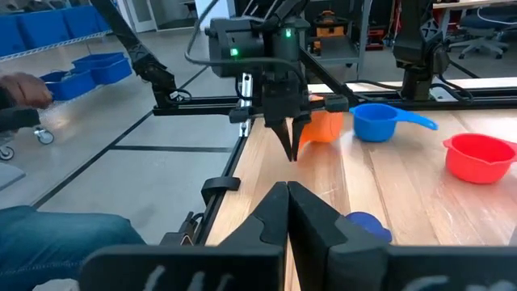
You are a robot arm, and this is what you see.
Operator: From the camera's perspective, is 'to the left of the blue cup near (377,117)' a wrong description of where the red measuring cup near (481,154) is?
Robot: yes
Operator: If a person looks straight into the lens, is the red measuring cup near (481,154) on their left side relative to the blue cup near (377,117)?
Robot: yes
